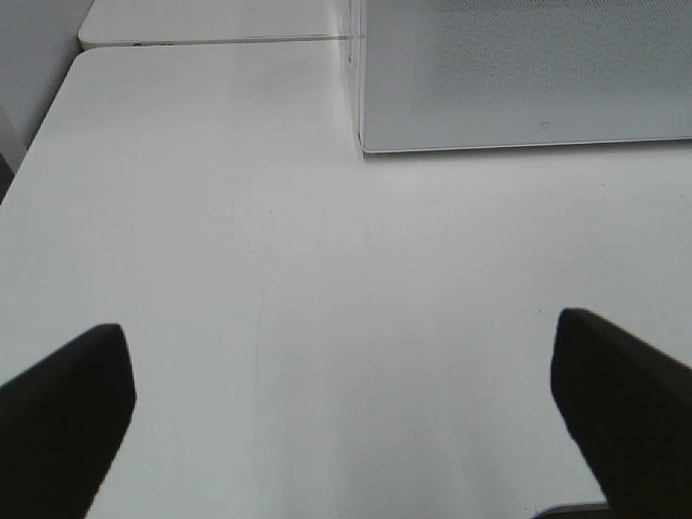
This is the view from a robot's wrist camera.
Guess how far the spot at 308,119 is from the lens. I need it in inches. 23.5
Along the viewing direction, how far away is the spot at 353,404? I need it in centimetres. 37.7
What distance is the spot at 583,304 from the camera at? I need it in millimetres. 429
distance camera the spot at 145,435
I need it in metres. 0.366
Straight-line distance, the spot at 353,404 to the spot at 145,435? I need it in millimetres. 143
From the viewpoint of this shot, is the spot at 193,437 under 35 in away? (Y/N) Y.
